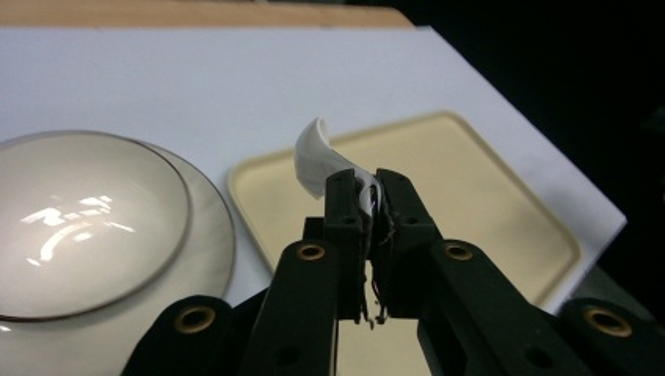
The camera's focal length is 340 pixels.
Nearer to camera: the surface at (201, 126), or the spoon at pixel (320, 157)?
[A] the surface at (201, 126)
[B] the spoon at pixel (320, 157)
[B] the spoon at pixel (320, 157)
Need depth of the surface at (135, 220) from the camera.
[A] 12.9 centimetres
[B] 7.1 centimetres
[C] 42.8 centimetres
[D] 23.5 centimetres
[D] 23.5 centimetres
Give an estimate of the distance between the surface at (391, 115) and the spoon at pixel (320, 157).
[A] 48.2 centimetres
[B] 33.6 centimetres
[B] 33.6 centimetres
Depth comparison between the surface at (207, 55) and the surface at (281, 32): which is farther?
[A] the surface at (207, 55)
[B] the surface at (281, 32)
[B] the surface at (281, 32)
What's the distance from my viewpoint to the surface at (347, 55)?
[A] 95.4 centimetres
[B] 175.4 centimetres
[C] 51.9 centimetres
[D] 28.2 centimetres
[C] 51.9 centimetres
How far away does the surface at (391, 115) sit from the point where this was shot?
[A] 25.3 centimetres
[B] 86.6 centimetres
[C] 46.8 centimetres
[C] 46.8 centimetres
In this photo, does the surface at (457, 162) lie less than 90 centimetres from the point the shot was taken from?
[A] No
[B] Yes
[B] Yes
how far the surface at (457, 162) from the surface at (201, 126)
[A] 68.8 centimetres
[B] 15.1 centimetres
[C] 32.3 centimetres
[C] 32.3 centimetres
